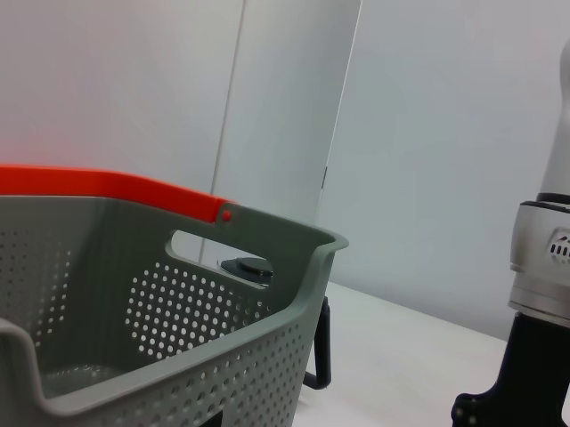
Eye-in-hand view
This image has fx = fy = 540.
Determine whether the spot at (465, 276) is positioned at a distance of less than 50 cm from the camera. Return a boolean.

False

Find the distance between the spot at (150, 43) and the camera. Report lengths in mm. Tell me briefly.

The spot at (150, 43) sits 534 mm from the camera.

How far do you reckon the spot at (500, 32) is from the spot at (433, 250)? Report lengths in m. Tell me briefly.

The spot at (500, 32) and the spot at (433, 250) sit about 0.376 m from each other.

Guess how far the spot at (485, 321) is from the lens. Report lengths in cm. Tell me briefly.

Measured from the camera, the spot at (485, 321) is 94.0 cm away.

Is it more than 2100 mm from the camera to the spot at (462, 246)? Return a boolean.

False

